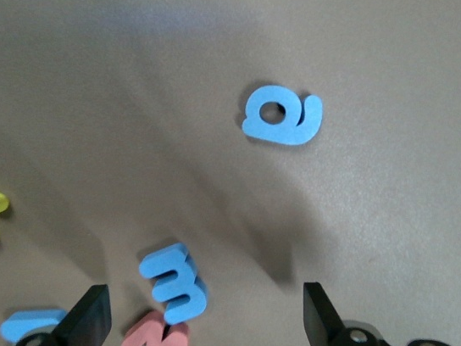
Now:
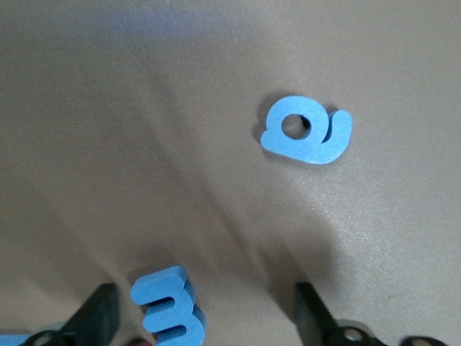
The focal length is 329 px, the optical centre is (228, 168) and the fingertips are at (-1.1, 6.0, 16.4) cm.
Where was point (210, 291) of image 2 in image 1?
[209, 263]
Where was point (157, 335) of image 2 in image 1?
[165, 303]
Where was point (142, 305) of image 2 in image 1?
[151, 278]
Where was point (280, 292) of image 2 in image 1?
[271, 262]
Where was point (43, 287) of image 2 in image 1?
[65, 269]
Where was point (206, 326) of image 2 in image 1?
[207, 293]
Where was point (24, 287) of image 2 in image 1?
[49, 270]
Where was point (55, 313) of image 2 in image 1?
[77, 291]
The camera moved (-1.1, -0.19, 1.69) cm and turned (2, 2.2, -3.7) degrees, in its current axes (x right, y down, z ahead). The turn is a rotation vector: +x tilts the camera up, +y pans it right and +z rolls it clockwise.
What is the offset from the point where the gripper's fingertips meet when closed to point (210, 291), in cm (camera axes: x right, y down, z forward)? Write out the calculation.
Same point in image 1: (209, 263)
Lens distortion: small
Corrected for the turn = (209, 263) rotated by (-2, -2.2, 3.7) degrees = (189, 274)
Parallax in x = 189 - 210 = -21 px
Pixels from centre = 189 - 228 = -39 px
Depth = (focal length * move right - pixels from centre * move ahead) / parallax = (329 * (-1.1) - (-39) * 1.69) / (-21) = (-361.9 - (-65.91)) / (-21) = -295.99 / (-21) = 14.1 cm
Right of the camera = (x - centre x) * depth / focal length = (210 - 228) * 14.1 / 329 = -0.8 cm
Down from the camera = (y - centre y) * depth / focal length = (291 - 168) * 14.1 / 329 = 5.3 cm
From the fingertips = (right, down, depth) - fingertips = (-0.8, 5.3, 14.1) - (-1.1, 6.0, 16.4) = (0.3, -0.7, -2.3) cm
Between the fingers? yes
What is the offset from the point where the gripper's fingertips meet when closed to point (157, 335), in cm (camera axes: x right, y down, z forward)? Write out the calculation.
Same point in image 1: (165, 303)
Lens distortion: small
Corrected for the turn = (165, 303) rotated by (-2, -2.2, 3.7) degrees = (142, 313)
Parallax in y = 313 - 335 = -22 px
Pixels from centre = 313 - 168 = 145 px
Depth = (focal length * move down - pixels from centre * move ahead) / parallax = (329 * (-0.19) - 145 * 1.69) / (-22) = (-62.51 - 245.05) / (-22) = -307.56 / (-22) = 14.0 cm
Right of the camera = (x - centre x) * depth / focal length = (157 - 228) * 14.0 / 329 = -3.0 cm
Down from the camera = (y - centre y) * depth / focal length = (335 - 168) * 14.0 / 329 = 7.1 cm
From the fingertips = (right, down, depth) - fingertips = (-3.0, 7.1, 14.0) - (-1.1, 6.0, 16.4) = (-1.9, 1.1, -2.4) cm
Between the fingers? maybe
